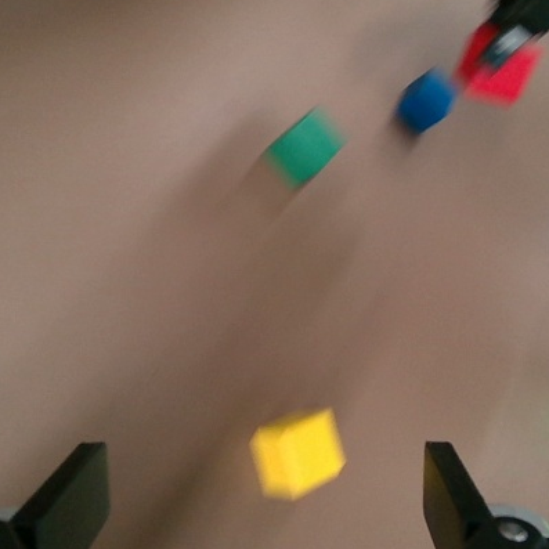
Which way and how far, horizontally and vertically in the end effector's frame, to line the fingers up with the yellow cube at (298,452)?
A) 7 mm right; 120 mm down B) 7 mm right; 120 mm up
A
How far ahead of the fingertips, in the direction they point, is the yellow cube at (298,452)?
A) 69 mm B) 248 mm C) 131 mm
B
